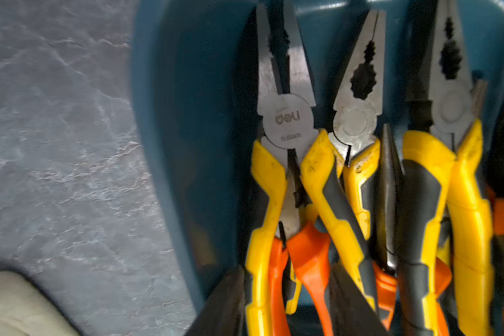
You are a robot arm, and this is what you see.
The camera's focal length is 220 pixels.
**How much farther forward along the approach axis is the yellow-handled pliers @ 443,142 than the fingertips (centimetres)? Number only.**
2.6

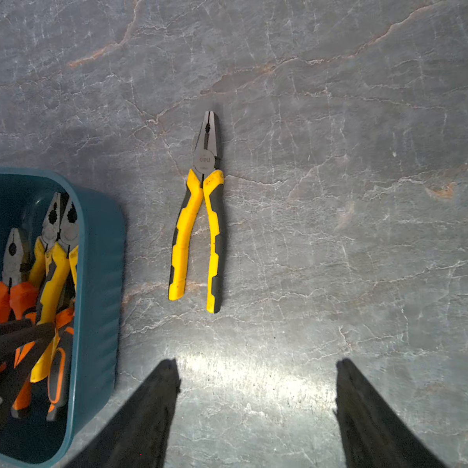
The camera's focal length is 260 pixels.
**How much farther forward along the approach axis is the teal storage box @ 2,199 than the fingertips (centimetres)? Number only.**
20.2

